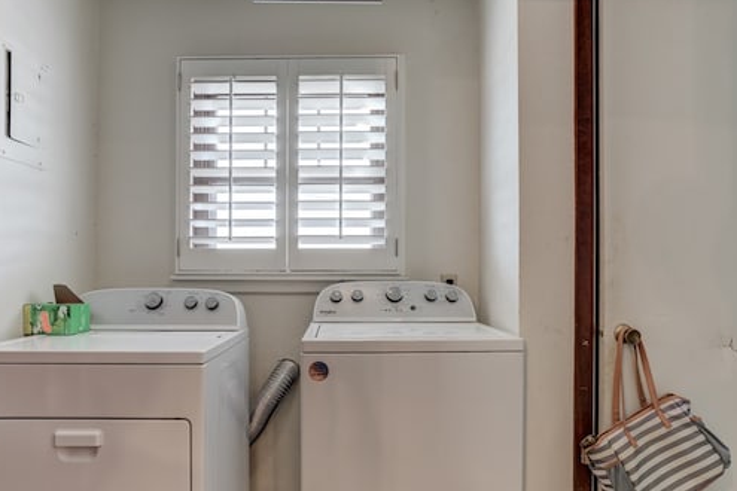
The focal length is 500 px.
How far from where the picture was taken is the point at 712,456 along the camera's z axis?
4.83ft

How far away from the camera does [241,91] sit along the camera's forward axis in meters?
2.27

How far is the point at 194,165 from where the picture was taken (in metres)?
2.27

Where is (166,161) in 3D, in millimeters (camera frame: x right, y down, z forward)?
(-945, -391, 2319)

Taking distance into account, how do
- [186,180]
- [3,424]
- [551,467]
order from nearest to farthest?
[3,424]
[551,467]
[186,180]

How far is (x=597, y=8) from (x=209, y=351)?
1.62 meters

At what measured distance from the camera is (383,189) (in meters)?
2.26

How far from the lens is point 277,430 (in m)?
2.24

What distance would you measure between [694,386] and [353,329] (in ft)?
3.69

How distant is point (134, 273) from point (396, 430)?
1485mm

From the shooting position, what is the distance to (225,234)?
2242 mm

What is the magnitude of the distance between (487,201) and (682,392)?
0.99 m

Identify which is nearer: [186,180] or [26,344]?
[26,344]

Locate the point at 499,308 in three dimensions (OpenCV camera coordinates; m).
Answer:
(0.50, 0.24, 1.90)

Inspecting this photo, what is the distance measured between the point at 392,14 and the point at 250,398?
1885 mm

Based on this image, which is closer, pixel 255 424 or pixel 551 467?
pixel 551 467

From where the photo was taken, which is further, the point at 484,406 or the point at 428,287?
the point at 428,287

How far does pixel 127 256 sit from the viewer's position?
2302mm

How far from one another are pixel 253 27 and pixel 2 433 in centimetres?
189

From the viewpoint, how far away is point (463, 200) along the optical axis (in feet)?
7.56

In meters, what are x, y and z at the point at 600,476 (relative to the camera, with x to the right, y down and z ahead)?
(0.71, 0.71, 1.50)

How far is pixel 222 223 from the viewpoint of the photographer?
225cm

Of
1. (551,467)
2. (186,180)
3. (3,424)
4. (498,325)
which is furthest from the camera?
(186,180)
